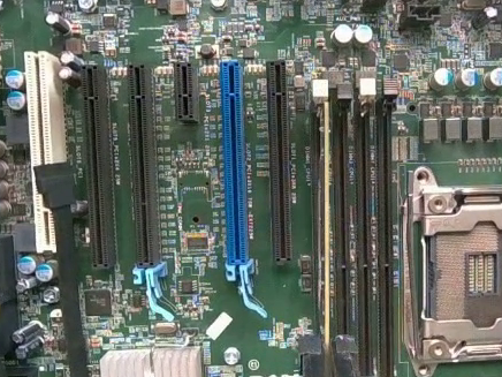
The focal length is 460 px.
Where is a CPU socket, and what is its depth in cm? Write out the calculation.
Location: (480, 244)
Endpoints: (479, 186), (481, 359)
Size in pixels = √((481 - 479)² + (359 - 186)²) = 173 px
Real size ≈ 8.3 cm
Depth = focal length · real size / size in pixels = 460 · 8.3 / 173 = 22.1 cm
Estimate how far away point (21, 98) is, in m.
0.196
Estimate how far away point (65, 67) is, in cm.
19.4
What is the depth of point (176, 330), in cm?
21.4
